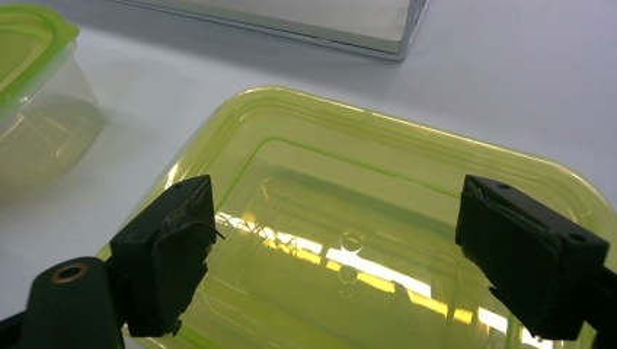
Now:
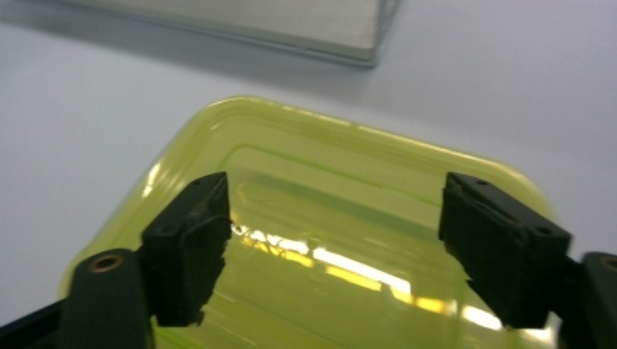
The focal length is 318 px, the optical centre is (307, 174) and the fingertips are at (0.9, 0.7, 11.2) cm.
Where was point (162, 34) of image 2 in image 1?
[187, 24]
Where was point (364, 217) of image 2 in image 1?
[392, 216]
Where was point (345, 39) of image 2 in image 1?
[372, 31]
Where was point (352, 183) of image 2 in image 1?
[381, 181]
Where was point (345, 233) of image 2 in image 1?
[371, 233]
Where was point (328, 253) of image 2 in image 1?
[348, 253]
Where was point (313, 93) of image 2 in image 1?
[340, 85]
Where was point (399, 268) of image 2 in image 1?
[433, 272]
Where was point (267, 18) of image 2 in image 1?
[291, 8]
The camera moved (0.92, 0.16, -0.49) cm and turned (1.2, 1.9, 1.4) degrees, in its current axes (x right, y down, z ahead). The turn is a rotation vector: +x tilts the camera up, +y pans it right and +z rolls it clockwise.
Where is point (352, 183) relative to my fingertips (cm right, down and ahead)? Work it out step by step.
In image 1: (381, 181)
Lens distortion: small
With the camera's turn undone = (381, 181) rotated by (-1.2, -1.9, -1.4) degrees = (370, 186)
Shift in x = 370 - 352 = 18 px
Pixels from centre = 370 - 307 = 63 px
Depth = (focal length · move right - pixels from centre · move ahead) / shift = (318 · 0.92 - 63 · (-0.49)) / 18 = (292.56 - (-30.87)) / 18 = 323.43 / 18 = 18.0 cm
Right of the camera = (x - centre x) · depth / focal length = (352 - 307) · 18.0 / 318 = 2.5 cm
Down from the camera = (y - centre y) · depth / focal length = (183 - 174) · 18.0 / 318 = 0.5 cm
Offset = (right, down, depth) - fingertips = (2.5, 0.5, 18.0) - (0.9, 0.7, 11.2) = (1.6, -0.2, 6.8) cm
Between the fingers? no
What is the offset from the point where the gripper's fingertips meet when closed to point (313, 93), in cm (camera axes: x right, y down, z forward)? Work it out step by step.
In image 1: (340, 85)
Lens distortion: small
With the camera's turn undone = (340, 85) rotated by (-1.2, -1.9, -1.4) degrees = (327, 92)
Shift in x = 327 - 313 = 14 px
Pixels from centre = 327 - 307 = 20 px
Depth = (focal length · move right - pixels from centre · move ahead) / shift = (318 · 0.92 - 20 · (-0.49)) / 14 = (292.56 - (-9.8)) / 14 = 302.36 / 14 = 21.6 cm
Right of the camera = (x - centre x) · depth / focal length = (313 - 307) · 21.6 / 318 = 0.4 cm
Down from the camera = (y - centre y) · depth / focal length = (93 - 174) · 21.6 / 318 = -5.5 cm
Offset = (right, down, depth) - fingertips = (0.4, -5.5, 21.6) - (0.9, 0.7, 11.2) = (-0.5, -6.2, 10.4) cm
Between the fingers? no
